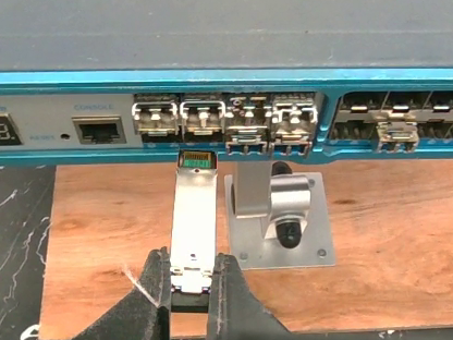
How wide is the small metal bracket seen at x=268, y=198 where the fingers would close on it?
Around 9.8 centimeters
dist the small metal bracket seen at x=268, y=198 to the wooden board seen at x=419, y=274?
Around 17.4 centimeters
